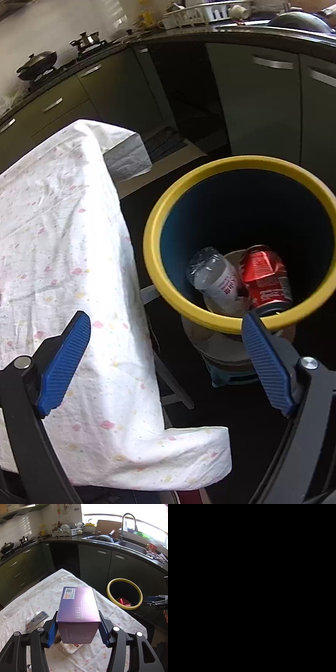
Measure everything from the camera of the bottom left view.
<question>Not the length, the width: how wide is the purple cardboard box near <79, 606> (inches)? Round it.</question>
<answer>About 2 in.</answer>
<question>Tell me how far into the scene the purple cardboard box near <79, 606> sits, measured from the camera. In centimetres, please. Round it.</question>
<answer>About 11 cm.</answer>
